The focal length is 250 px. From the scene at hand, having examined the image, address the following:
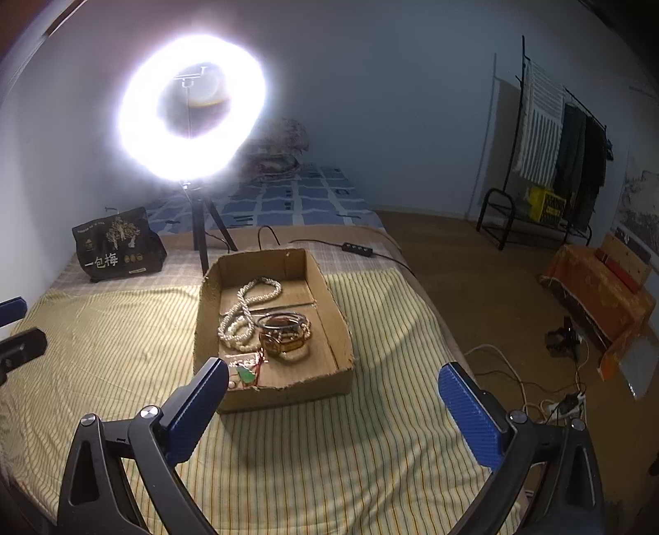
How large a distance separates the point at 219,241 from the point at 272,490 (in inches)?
21.93

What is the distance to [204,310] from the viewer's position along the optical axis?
1.029 feet

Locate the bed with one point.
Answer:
(103, 342)

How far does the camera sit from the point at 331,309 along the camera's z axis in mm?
336

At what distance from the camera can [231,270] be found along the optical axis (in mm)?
419

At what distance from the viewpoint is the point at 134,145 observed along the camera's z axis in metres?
0.311

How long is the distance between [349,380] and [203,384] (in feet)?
0.653

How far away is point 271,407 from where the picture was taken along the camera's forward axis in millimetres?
257

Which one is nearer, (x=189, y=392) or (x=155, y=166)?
(x=189, y=392)

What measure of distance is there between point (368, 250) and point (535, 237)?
7.397ft

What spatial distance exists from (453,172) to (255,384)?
201.6 cm

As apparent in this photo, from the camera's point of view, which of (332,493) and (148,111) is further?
(148,111)

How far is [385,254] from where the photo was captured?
565 millimetres

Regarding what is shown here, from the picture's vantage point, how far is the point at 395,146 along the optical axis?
60.79 inches

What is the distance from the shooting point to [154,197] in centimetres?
98.2

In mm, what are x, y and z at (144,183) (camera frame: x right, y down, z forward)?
(-870, -480, 873)

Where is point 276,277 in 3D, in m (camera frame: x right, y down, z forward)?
(-0.098, -0.016, 0.453)

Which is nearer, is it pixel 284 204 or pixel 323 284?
pixel 323 284
